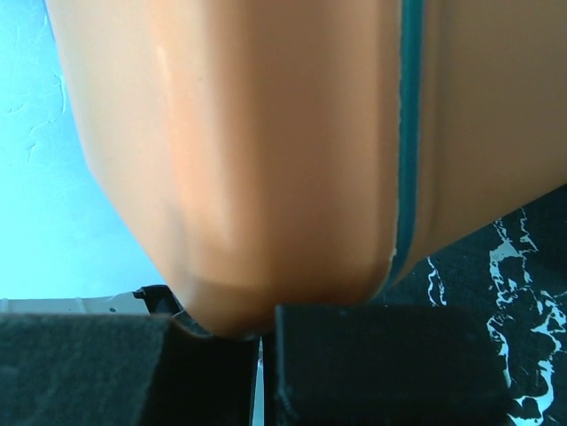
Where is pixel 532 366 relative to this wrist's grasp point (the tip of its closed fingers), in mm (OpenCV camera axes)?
(128, 56, 17)

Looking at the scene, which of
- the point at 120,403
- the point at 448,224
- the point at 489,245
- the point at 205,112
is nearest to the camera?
the point at 120,403

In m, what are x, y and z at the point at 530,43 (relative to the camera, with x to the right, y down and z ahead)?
(0.057, -0.040, 0.080)

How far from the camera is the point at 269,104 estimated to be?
60 millimetres

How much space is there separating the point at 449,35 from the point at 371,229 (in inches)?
1.67

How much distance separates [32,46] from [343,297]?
66.5cm

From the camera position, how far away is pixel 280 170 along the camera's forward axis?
0.063 m

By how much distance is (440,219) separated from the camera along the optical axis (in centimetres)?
8.0

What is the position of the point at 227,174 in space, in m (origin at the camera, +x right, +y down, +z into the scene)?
(-0.010, -0.008, 0.063)

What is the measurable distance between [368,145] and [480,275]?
0.150 m

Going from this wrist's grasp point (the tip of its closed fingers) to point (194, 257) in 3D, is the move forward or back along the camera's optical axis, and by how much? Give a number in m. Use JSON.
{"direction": "back", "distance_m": 0.078}

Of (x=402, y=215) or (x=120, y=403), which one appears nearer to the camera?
(x=120, y=403)

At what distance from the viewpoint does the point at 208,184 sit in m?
0.065

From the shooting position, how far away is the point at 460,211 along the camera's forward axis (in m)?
0.083

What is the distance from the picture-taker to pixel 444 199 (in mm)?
78

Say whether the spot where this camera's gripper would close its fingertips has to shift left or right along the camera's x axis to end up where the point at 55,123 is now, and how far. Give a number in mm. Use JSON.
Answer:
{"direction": "left", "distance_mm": 367}

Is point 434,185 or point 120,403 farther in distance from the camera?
point 434,185

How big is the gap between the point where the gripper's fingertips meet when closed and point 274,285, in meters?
0.082

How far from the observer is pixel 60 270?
61.7 centimetres

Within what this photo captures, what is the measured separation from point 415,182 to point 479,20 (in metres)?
0.037

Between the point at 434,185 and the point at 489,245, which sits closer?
the point at 434,185

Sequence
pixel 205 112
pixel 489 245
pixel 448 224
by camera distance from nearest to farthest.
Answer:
pixel 205 112, pixel 448 224, pixel 489 245

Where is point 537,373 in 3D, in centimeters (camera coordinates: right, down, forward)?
(12.2, 7.5, 16.6)

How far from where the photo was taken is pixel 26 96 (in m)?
0.537

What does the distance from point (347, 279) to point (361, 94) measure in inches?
1.40

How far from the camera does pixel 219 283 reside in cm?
6.9

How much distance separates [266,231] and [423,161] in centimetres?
3.6
